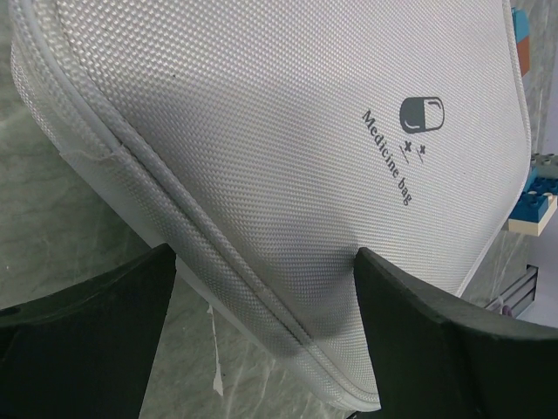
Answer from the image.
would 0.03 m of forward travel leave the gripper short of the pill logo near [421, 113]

yep

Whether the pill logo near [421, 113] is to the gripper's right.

yep

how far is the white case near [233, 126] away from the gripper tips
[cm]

5.9 cm

